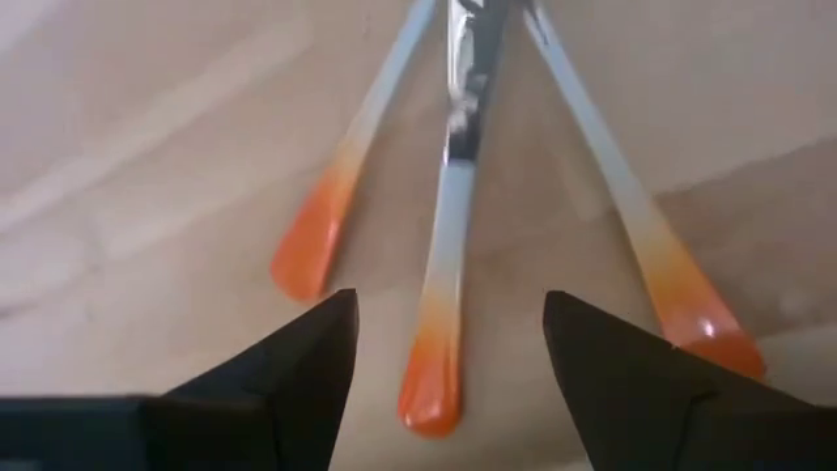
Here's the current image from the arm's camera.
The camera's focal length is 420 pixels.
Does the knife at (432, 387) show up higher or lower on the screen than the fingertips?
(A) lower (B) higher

A

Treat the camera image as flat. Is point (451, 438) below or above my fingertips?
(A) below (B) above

A

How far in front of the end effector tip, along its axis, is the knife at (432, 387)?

0.02 m.

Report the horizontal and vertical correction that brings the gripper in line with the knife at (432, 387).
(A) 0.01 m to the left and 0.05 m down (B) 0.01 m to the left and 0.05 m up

A

